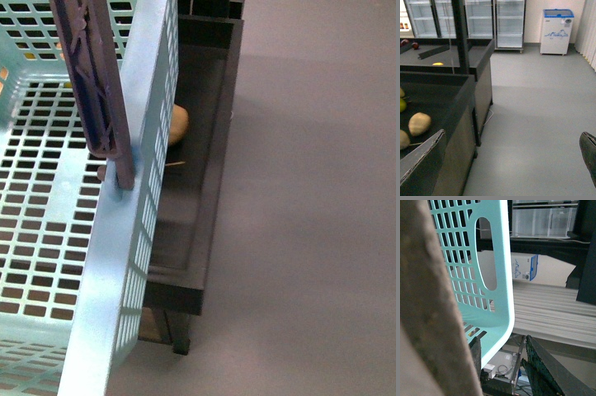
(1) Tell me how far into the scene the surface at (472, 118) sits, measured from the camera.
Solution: Approximately 46.9 inches.
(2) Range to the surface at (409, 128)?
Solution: The depth is 25.4 inches.
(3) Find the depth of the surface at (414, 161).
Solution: Estimated at 2.8 inches.
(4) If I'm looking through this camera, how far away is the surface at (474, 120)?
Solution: That's 47.2 inches.
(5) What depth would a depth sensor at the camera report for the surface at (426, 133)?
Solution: Estimated at 26.0 inches.
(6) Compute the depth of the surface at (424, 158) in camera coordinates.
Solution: Estimated at 3.0 inches.
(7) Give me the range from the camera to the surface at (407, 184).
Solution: Around 2.6 inches.
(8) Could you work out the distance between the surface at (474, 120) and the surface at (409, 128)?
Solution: I get 23.0 inches.
